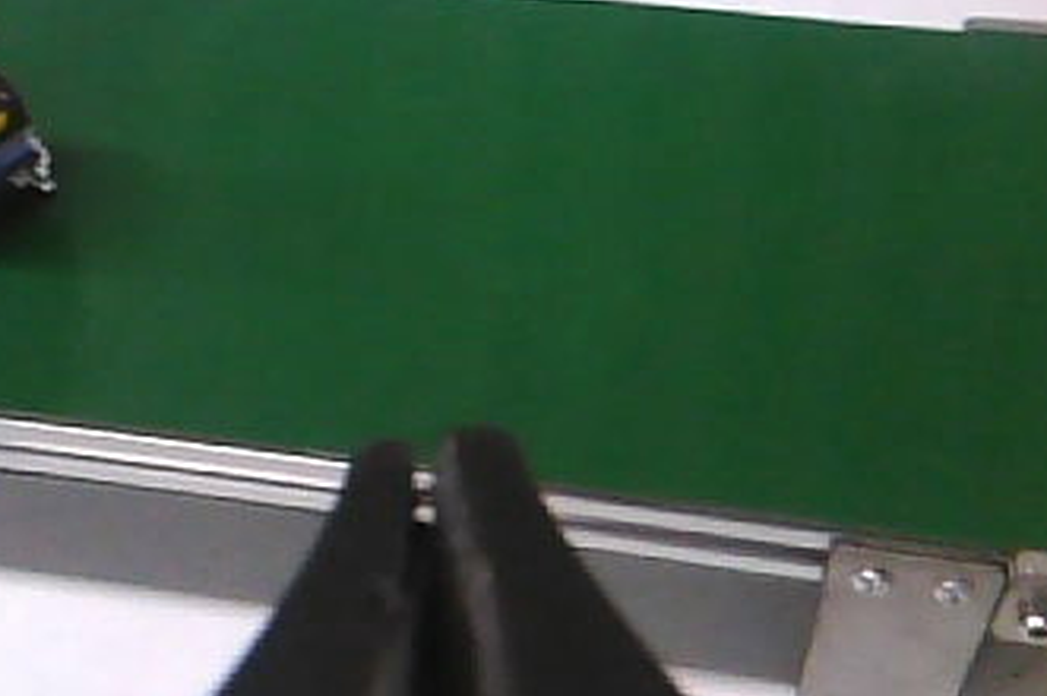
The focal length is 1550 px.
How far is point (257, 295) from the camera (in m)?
0.346
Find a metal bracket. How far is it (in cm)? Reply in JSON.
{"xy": [903, 612], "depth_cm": 31.1}
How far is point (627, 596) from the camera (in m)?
0.368
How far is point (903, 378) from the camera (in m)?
0.324
